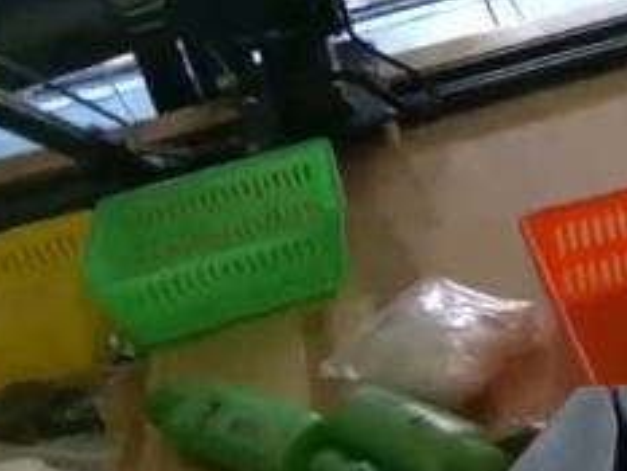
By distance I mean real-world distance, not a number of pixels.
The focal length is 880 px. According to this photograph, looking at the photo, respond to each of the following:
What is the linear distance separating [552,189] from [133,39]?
272 mm

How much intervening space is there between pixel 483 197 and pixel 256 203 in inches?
5.97

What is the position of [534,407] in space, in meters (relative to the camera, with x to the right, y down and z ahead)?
(0.104, 0.082, 0.402)

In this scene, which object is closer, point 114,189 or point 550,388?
point 550,388

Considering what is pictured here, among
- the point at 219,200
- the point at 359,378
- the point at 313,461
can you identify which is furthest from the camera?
the point at 219,200

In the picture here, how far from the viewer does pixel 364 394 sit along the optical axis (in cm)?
41.3

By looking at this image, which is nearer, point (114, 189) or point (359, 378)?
point (359, 378)

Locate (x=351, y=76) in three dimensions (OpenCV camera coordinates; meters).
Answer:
(0.032, -0.124, 0.702)

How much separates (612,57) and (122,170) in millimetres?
404

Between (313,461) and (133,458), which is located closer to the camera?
(313,461)

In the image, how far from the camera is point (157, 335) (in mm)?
540

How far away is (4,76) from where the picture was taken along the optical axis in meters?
0.97

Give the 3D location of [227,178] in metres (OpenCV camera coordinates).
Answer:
(-0.052, -0.037, 0.607)

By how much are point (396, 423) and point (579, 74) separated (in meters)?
0.44

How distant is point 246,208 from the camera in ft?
2.01

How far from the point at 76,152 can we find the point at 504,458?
46.2cm

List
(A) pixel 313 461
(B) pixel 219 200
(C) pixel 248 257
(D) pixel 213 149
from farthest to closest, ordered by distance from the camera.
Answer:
(D) pixel 213 149 > (B) pixel 219 200 > (C) pixel 248 257 > (A) pixel 313 461

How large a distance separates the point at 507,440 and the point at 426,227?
0.712 ft

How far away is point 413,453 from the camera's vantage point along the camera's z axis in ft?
1.20

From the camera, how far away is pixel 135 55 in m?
0.54

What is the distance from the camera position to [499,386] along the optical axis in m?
0.42

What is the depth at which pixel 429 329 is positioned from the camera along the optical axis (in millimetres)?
442

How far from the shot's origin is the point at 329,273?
0.53 meters
